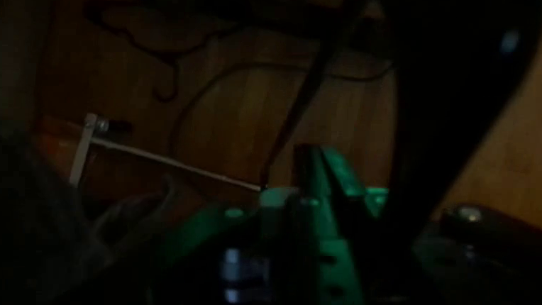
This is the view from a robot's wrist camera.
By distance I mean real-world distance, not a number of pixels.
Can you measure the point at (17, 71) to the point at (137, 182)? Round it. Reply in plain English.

Approximately 36 cm.

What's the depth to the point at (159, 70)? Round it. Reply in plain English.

Somewhere near 120 cm.

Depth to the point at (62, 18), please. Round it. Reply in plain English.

Depth: 120 cm.

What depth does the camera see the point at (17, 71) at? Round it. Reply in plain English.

The camera is 106 cm from the point at (17, 71).

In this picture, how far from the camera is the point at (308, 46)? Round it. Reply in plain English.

Roughly 119 cm from the viewpoint.

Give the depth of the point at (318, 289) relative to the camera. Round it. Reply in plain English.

Depth: 9 cm.

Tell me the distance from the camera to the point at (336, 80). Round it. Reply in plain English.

Close to 119 cm.

